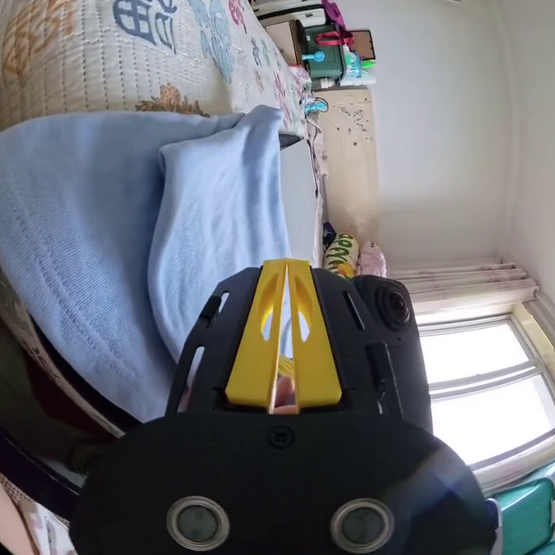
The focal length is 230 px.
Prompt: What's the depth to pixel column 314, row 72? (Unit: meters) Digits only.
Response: 2.27

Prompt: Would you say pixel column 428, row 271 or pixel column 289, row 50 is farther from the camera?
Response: pixel column 428, row 271

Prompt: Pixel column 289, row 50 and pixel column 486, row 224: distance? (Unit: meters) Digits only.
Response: 4.33

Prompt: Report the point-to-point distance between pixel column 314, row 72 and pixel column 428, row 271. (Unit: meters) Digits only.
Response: 3.60

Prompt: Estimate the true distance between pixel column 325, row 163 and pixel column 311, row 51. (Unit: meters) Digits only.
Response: 1.61

